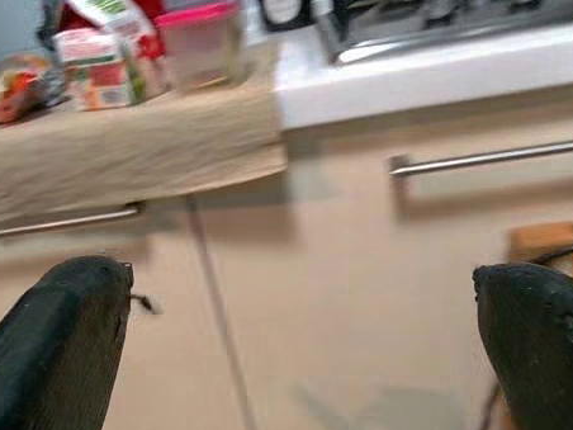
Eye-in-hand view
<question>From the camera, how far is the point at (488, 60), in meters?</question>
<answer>Approx. 0.393 m.</answer>
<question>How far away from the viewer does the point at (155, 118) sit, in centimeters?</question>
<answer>Approx. 41.3 cm.</answer>
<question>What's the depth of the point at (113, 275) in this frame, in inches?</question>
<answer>Approx. 3.4 in.</answer>
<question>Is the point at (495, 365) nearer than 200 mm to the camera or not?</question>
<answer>Yes.</answer>
